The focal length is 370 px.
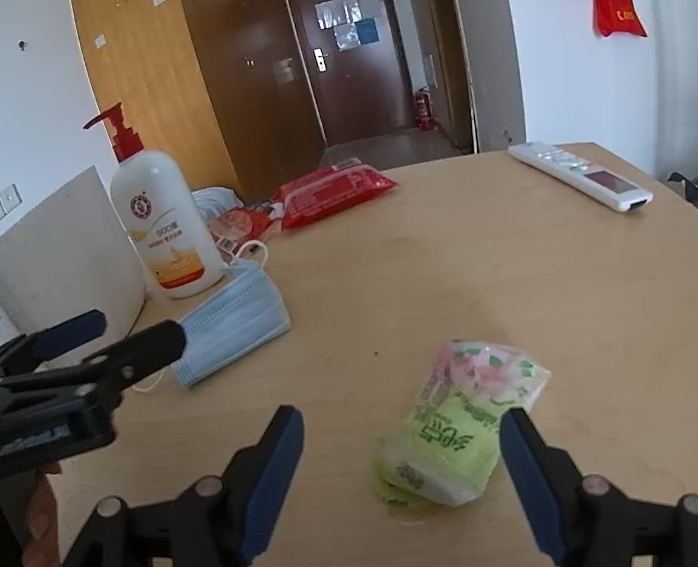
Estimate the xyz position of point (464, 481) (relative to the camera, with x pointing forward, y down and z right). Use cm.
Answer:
(11.6, 7.2, 4.0)

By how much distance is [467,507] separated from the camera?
125 mm

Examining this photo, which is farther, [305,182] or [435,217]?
[305,182]

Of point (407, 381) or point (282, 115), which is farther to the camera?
point (282, 115)

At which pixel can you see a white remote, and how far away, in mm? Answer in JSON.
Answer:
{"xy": [582, 178], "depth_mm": 291}

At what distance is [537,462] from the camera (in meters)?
0.077

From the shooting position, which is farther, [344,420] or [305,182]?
[305,182]

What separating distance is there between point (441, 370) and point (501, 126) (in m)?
1.816

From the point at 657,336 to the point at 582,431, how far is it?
82 millimetres

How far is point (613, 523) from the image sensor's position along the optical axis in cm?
5.0

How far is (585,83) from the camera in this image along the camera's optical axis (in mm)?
1158

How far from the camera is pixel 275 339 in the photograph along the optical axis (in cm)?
25.1

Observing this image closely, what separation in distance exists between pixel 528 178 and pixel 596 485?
360mm

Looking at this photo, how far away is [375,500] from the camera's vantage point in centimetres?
14.0

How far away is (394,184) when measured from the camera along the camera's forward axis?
0.391 m

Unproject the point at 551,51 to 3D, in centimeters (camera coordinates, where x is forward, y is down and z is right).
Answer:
(110.8, -96.6, 76.1)

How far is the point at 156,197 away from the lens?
28.8cm

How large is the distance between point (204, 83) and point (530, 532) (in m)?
1.754
